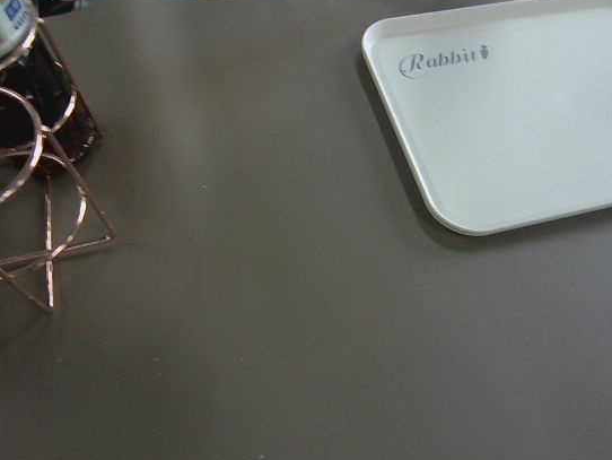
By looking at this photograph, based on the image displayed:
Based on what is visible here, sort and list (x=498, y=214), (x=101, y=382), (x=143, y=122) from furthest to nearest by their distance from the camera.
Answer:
(x=143, y=122) → (x=498, y=214) → (x=101, y=382)

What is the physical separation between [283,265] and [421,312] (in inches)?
3.86

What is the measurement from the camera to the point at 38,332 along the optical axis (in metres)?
0.337

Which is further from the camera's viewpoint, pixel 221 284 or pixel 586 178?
pixel 586 178

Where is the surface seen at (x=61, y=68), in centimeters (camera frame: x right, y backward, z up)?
(-15.6, -33.9, 10.3)

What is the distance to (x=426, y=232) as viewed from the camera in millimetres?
376

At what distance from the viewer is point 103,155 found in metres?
0.404

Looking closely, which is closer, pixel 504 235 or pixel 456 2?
pixel 504 235

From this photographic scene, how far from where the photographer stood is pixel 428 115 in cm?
42.8

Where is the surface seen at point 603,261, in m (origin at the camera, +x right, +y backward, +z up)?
(0.211, -0.366, -0.023)

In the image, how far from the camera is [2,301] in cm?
34.7

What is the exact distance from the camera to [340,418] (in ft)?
1.029

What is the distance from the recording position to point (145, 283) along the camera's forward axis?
35.4 cm

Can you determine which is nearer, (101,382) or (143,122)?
(101,382)

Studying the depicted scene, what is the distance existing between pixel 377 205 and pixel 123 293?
7.33 inches

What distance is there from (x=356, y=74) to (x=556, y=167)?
181mm

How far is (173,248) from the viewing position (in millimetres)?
367

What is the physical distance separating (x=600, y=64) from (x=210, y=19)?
1.165ft

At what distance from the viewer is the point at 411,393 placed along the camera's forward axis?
321 mm

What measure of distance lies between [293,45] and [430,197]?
194 mm

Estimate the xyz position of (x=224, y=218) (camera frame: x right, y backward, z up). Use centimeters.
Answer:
(-5.9, -37.9, 0.8)

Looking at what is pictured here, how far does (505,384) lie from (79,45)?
16.99 inches

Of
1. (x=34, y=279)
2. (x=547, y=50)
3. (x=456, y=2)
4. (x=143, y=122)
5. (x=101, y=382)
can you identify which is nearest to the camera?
(x=101, y=382)
